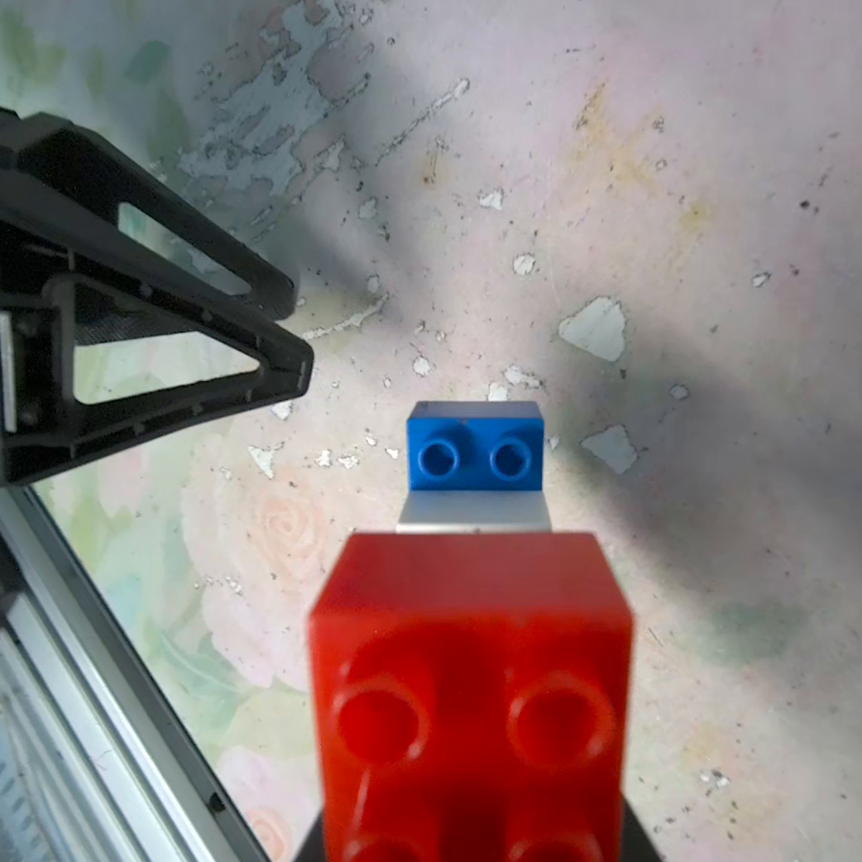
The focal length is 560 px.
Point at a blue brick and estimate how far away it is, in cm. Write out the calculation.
Location: (477, 443)
Edge pixels: (408, 445), (543, 445)
Span in pixels = 543 − 408 = 135 px
Physical span ≈ 2.7 cm
Depth = focal length × physical span ÷ span in pixels = 560 × 2.7 ÷ 135 = 11.2 cm
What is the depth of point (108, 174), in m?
0.169
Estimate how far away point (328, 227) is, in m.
0.213
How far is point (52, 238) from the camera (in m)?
0.118
